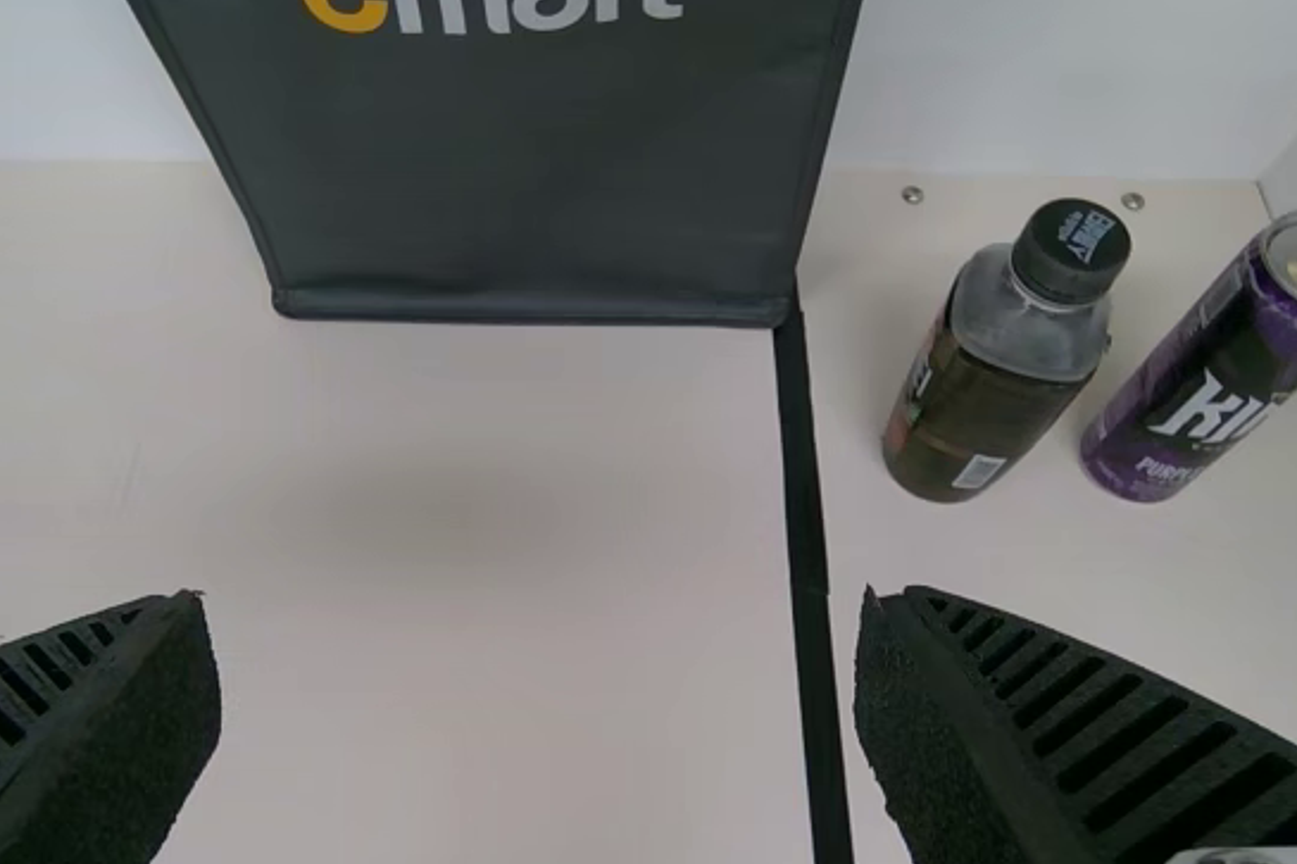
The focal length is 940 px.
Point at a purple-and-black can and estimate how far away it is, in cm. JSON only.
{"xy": [1281, 312], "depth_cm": 36.8}
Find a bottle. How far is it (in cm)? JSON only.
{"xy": [1017, 341], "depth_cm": 38.2}
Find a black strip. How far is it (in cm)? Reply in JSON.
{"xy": [831, 836], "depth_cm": 42.2}
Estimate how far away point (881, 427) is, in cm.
51.5
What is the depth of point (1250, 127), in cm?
56.5
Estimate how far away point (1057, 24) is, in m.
0.510
